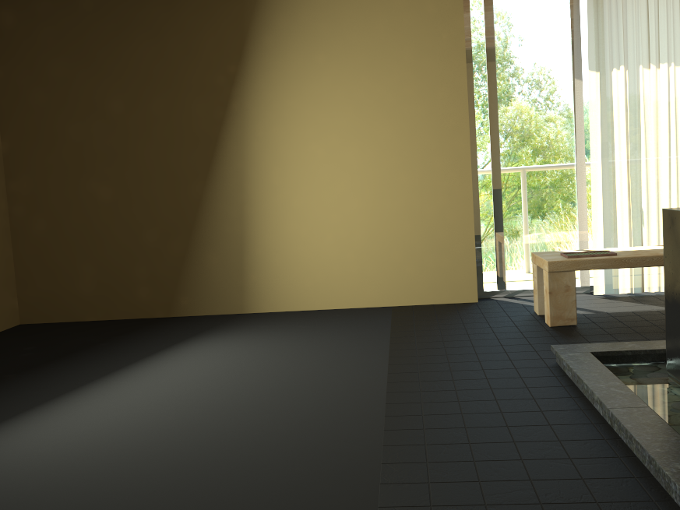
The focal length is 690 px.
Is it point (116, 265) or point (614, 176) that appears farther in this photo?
point (116, 265)

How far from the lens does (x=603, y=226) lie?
4967mm

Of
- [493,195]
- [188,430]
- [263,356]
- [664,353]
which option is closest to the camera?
[188,430]

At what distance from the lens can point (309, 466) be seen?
2345 mm

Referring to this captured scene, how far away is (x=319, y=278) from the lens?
17.1 feet

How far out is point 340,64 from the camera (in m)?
5.04

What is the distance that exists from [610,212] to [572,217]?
300 millimetres

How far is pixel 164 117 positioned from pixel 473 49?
237 cm

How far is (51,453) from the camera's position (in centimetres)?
262

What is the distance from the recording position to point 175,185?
206 inches

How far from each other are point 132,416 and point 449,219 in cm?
285

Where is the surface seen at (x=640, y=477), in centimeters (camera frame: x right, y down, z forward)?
(91, 67, 210)

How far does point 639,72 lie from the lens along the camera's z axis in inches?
190

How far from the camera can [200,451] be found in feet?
8.36

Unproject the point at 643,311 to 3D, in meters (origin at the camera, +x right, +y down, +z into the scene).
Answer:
(1.95, 0.36, 4.45)

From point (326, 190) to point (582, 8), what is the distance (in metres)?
2.30

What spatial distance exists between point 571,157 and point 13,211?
169 inches

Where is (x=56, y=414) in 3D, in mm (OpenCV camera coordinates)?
(-1264, 711, 3097)

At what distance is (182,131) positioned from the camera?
5.19 meters

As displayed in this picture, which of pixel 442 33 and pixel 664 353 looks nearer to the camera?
pixel 664 353

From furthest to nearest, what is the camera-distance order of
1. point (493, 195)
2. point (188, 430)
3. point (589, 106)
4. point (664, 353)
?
1. point (493, 195)
2. point (589, 106)
3. point (664, 353)
4. point (188, 430)

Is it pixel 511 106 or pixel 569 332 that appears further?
pixel 511 106

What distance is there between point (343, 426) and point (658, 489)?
114 cm
